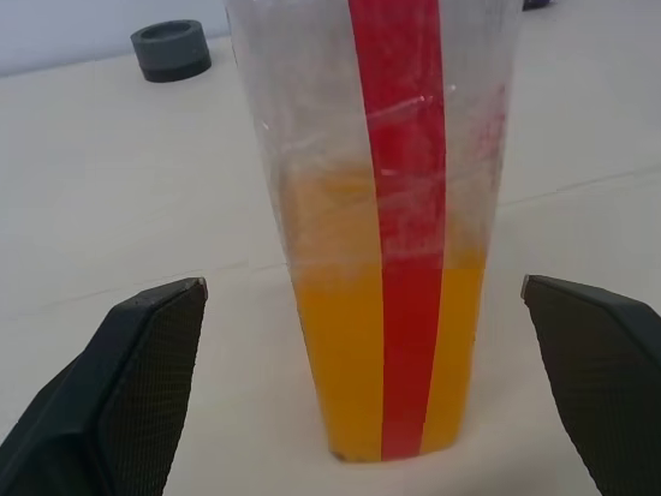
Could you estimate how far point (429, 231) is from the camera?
0.100 meters

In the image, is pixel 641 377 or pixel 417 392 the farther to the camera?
pixel 417 392

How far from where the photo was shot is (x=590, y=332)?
8.0cm

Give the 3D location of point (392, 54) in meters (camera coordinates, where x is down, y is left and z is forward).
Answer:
(-0.033, -0.010, 0.080)

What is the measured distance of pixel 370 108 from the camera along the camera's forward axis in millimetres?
86

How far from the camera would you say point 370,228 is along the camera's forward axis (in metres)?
0.099

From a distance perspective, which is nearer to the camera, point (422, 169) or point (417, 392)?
point (422, 169)

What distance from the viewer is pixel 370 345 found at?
11.6 cm

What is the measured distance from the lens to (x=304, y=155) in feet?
0.298

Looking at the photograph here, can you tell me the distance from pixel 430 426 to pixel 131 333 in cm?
9.9

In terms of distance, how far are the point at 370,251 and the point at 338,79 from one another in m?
0.036

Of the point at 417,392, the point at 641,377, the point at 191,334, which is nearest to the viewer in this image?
the point at 641,377

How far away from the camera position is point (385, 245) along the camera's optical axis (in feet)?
0.333

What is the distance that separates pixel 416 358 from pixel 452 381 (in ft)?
0.051

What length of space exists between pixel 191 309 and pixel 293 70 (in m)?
0.049

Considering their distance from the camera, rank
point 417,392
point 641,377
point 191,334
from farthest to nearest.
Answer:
point 417,392 > point 191,334 > point 641,377

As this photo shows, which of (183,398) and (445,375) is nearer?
(183,398)

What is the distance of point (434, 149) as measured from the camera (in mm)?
89

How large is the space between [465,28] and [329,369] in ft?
0.275

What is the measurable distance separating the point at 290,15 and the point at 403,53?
0.020m

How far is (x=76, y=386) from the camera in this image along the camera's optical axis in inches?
2.41

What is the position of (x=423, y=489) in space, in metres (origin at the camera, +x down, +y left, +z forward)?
(0.072, -0.028, 0.140)

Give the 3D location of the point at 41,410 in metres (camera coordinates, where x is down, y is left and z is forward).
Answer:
(0.021, 0.037, 0.059)
